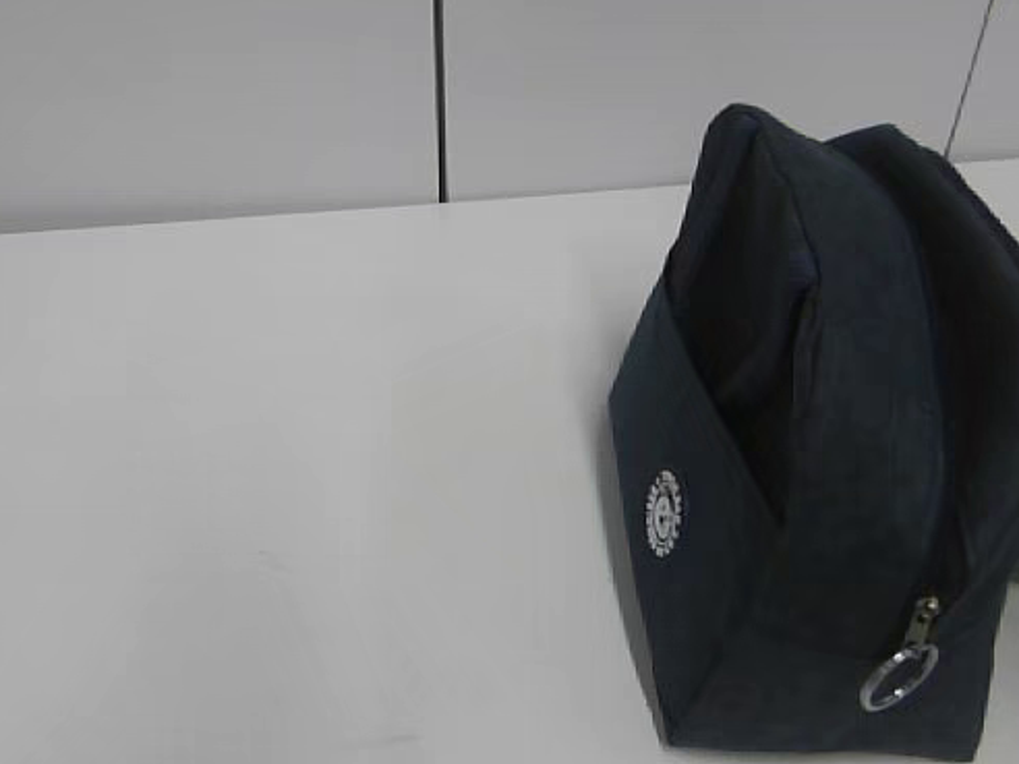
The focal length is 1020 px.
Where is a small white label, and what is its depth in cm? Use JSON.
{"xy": [663, 510], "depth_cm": 40.8}
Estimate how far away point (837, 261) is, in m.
0.330
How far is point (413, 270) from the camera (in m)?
0.621
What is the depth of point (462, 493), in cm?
49.1
